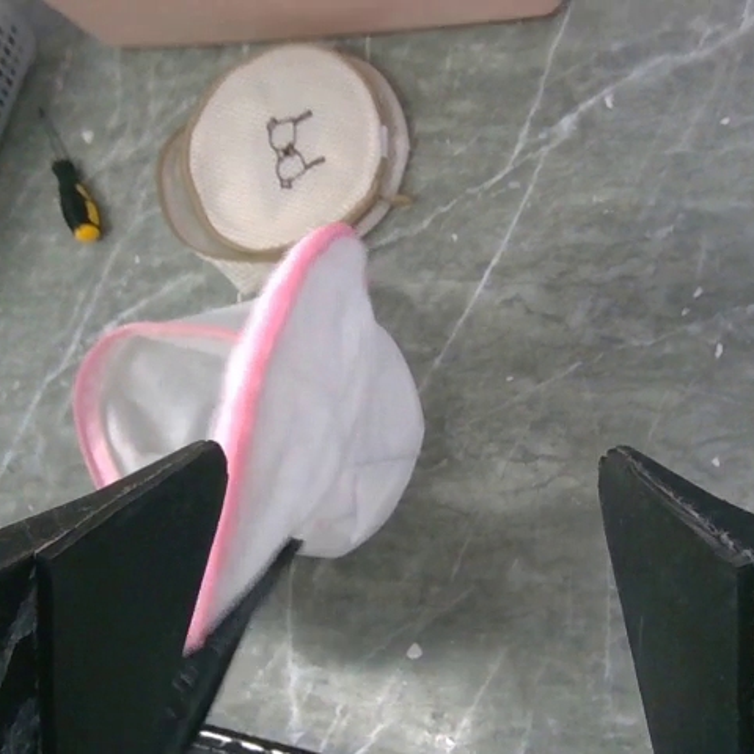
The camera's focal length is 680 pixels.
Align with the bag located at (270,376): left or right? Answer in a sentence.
To bring the tool in line with the bag located at (270,376), nudge it left.

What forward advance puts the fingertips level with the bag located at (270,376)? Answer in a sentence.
The bag located at (270,376) lies ahead of the gripper tips, along the gripper axis, by 3.0cm.

